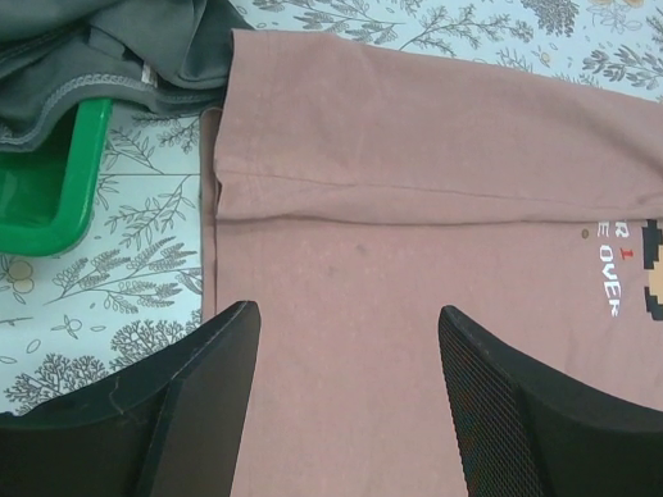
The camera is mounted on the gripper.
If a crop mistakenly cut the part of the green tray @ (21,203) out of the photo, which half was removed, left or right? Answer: left
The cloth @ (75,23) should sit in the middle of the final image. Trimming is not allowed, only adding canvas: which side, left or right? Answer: left
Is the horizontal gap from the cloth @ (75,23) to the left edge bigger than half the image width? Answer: no
